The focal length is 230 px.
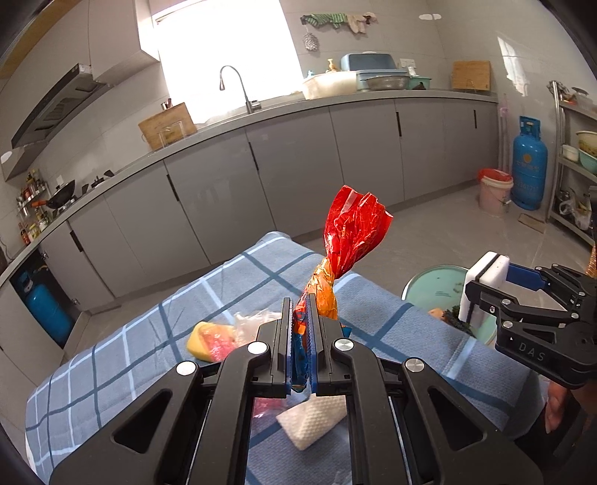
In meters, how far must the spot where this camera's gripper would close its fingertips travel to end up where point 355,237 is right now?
0.071

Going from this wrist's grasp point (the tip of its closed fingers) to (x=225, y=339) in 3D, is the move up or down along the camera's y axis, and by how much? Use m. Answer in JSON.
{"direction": "down", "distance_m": 0.072}

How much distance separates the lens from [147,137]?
1.190m

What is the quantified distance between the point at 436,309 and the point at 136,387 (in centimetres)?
64.0

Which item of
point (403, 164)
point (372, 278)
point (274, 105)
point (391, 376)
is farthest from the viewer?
point (274, 105)

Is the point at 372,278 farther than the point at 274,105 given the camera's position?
No

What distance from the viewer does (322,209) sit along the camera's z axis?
1267 mm

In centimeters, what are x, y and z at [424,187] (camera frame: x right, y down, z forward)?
(86.2, -38.7, 134.2)

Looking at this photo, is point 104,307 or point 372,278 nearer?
point 372,278

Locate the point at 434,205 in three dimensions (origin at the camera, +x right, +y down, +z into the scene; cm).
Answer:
(95.4, -27.1, 136.6)

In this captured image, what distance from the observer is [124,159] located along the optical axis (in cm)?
129.4

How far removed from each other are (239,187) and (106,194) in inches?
30.22

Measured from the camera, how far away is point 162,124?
1174mm

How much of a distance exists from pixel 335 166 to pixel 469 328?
0.988 meters

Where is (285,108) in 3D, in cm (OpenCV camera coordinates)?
(-4.9, -63.8, 94.3)

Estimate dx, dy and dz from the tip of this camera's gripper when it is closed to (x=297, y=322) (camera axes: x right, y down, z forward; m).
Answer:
(0.001, 0.005, -0.017)

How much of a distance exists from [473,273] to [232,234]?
1.179 meters

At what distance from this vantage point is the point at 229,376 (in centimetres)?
6.0

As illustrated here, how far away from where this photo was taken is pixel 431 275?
448 millimetres

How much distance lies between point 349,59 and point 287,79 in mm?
461

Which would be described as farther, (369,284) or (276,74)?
(276,74)

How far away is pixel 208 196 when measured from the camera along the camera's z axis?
108.2 centimetres

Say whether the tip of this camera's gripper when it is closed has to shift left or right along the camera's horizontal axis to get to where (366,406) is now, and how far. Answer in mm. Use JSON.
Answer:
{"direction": "right", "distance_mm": 18}

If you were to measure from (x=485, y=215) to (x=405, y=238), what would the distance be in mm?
665

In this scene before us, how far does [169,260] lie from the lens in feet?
3.942

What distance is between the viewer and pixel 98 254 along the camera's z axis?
1.054m

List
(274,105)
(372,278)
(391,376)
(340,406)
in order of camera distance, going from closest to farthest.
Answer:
(391,376) < (340,406) < (372,278) < (274,105)
